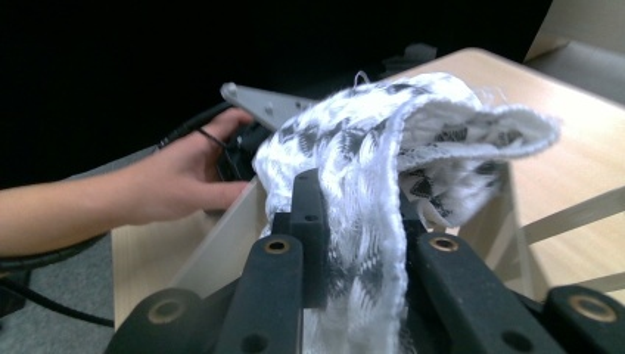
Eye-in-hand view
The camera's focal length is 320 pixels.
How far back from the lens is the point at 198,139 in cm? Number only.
25.8
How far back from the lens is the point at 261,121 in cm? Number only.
22.4
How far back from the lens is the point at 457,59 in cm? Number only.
52.5
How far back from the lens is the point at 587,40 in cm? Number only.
147.0
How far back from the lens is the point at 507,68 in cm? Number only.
48.8
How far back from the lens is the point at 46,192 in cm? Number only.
23.7
